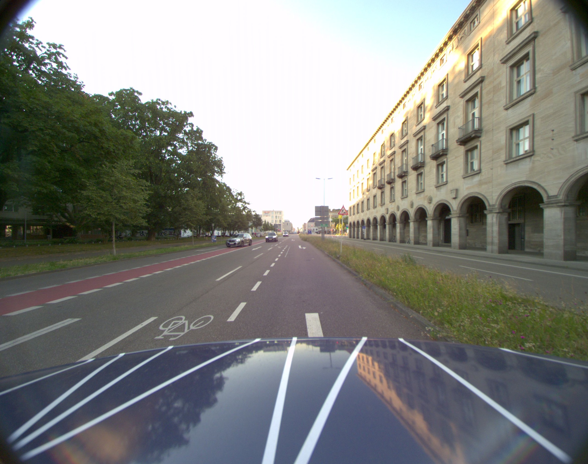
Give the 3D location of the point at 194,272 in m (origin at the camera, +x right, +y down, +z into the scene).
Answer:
(-4.42, 1.69, 9.04)

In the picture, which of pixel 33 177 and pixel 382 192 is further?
pixel 382 192

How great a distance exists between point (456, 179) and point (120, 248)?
32404 mm

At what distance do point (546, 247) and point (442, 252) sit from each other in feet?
21.2

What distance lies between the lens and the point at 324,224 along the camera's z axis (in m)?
27.3

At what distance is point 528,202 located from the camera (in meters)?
16.2

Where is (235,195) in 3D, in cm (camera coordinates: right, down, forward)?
(-1795, -1184, 6245)

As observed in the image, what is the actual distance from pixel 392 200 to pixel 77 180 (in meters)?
34.3

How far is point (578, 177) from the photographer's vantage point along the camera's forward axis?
10738 mm

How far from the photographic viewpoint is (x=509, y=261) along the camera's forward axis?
1254 cm

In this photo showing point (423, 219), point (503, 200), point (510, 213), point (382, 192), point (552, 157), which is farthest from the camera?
point (382, 192)

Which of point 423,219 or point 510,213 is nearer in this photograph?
point 510,213

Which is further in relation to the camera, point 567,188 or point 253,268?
point 567,188

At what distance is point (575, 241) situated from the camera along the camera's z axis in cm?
1342

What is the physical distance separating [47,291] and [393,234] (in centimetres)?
3559

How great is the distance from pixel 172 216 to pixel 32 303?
2235cm

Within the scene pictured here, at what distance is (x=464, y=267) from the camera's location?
34.5 feet

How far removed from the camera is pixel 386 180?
34.0 meters

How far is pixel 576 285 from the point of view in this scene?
22.8ft

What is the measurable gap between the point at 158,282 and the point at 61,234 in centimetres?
6475

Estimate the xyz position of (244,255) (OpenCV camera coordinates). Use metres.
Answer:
(-3.71, 1.59, 15.18)

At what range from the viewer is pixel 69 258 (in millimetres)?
13899

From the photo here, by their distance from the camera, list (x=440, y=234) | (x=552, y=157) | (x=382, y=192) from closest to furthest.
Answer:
(x=552, y=157), (x=440, y=234), (x=382, y=192)
